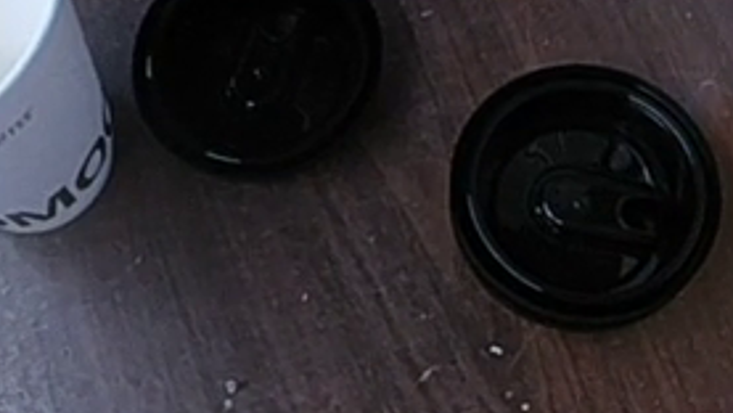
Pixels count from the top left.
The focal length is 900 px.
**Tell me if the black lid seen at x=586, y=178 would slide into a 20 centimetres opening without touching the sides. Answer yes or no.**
Yes

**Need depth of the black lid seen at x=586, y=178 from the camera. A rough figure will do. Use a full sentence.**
Relative to the camera, the black lid seen at x=586, y=178 sits at a depth of 31 centimetres.

